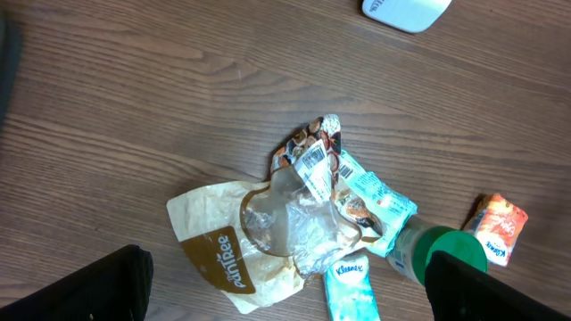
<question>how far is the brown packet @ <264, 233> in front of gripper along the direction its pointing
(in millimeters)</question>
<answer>150 mm.</answer>
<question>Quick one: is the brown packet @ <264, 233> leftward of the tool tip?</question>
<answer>Yes.</answer>
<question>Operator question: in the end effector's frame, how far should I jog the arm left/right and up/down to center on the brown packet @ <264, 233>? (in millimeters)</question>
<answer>21 mm left / 113 mm down.</answer>
